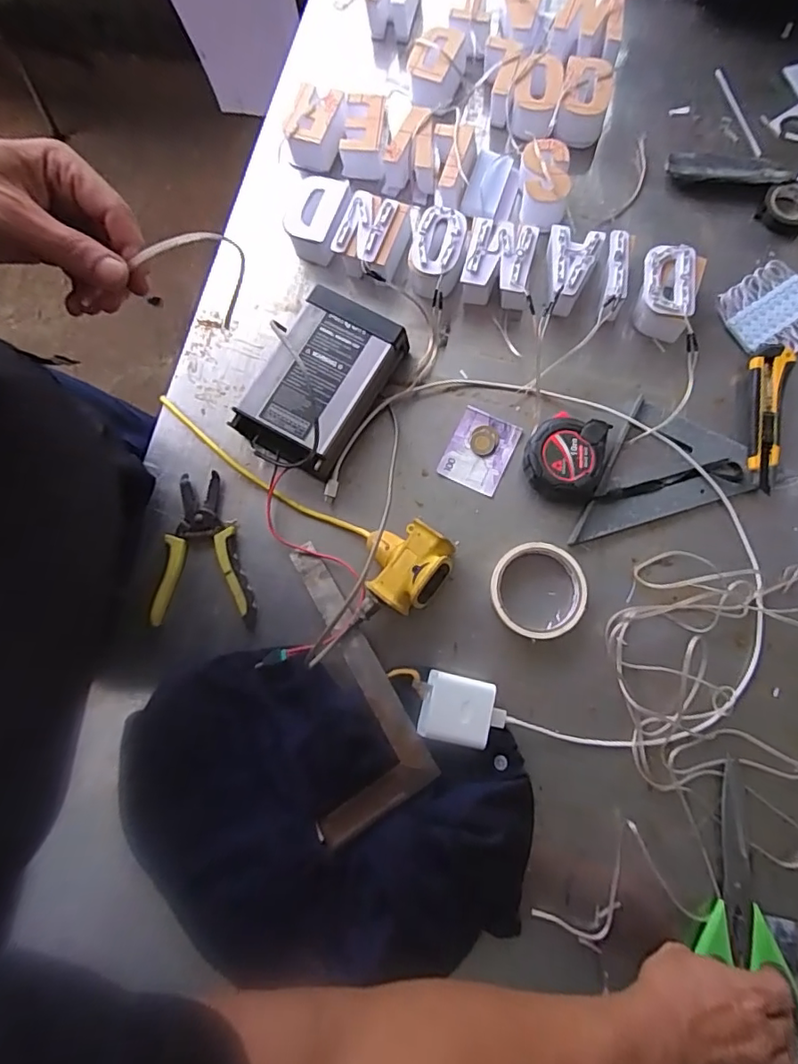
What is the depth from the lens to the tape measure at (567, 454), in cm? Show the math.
Opposite edges: (566, 415), (566, 504)
Physical size across the view ≈ 9.1 cm
Size in the image = 504 − 415 = 89 px
Focal length ≈ 540 px
Depth = focal length × physical size ÷ size in the image = 540 × 9.1 ÷ 89 = 55.2 cm
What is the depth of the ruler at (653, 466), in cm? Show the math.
Opposite edges: (568, 540), (751, 483)
Physical size across the view ≈ 19.5 cm
Size in the image = √((751 − 568)² + (540 − 483)²) = 192 px
Depth = focal length × physical size ÷ size in the image = 540 × 19.5 ÷ 192 = 54.8 cm
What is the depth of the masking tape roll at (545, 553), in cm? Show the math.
Opposite edges: (539, 541), (539, 641)
Physical size across the view ≈ 9.7 cm
Size in the image = 641 − 541 = 100 px
Depth = focal length × physical size ÷ size in the image = 540 × 9.7 ÷ 100 = 52.4 cm
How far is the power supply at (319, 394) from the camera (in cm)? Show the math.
Opposite edges: (367, 307), (268, 460)
Physical size across the view ≈ 19.1 cm
Size in the image = √((367 − 268)² + (460 − 307)²) = 182 px
Depth = focal length × physical size ÷ size in the image = 540 × 19.1 ÷ 182 = 56.7 cm
